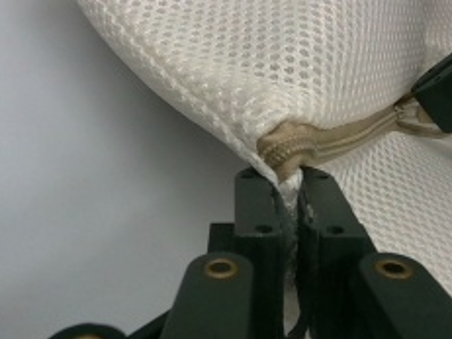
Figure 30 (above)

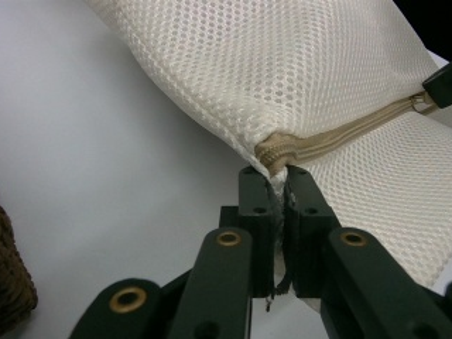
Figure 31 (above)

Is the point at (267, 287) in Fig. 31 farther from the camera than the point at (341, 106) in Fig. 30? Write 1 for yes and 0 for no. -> 0
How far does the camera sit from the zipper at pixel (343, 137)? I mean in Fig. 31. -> 0.165 metres
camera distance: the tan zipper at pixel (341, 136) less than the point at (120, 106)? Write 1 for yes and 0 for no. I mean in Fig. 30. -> 1
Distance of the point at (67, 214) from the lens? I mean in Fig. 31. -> 0.146 metres
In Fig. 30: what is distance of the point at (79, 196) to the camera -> 0.160 metres
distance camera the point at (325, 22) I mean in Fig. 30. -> 0.140 metres
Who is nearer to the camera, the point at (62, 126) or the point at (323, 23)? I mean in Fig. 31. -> The point at (323, 23)
